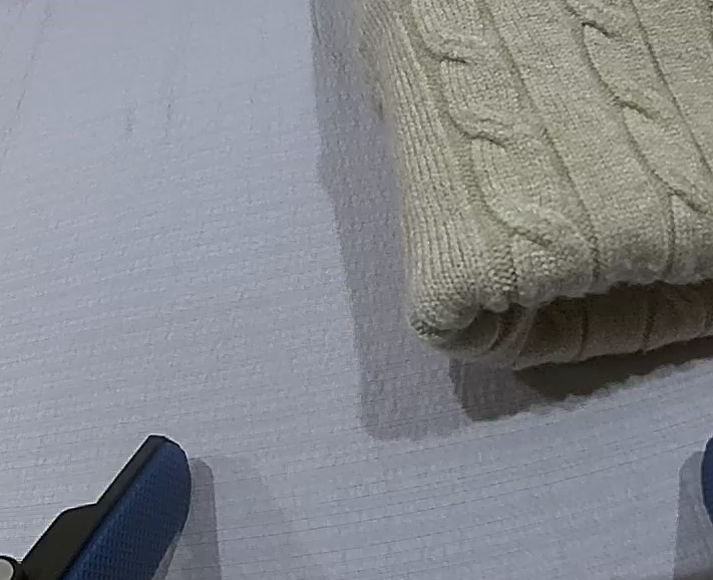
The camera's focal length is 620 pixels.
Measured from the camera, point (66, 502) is 11 centimeters away.
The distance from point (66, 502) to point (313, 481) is 5 centimeters.
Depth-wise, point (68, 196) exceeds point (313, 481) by 5 centimeters.
